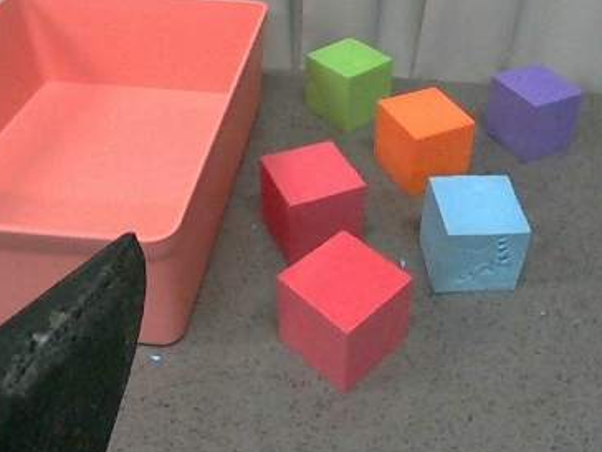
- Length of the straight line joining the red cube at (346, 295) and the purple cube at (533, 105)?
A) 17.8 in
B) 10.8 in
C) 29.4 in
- B) 10.8 in
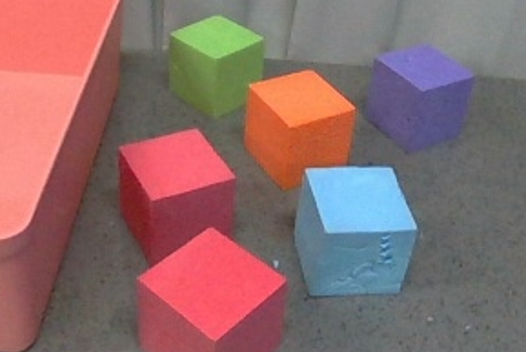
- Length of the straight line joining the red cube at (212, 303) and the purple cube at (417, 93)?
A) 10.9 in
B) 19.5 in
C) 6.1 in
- A) 10.9 in
